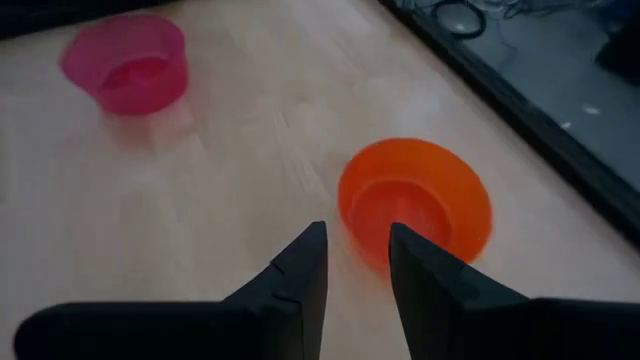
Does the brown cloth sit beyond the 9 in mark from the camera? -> I'd need a view that shows the brown cloth, and this one doesn't.
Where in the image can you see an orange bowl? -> [415, 204]
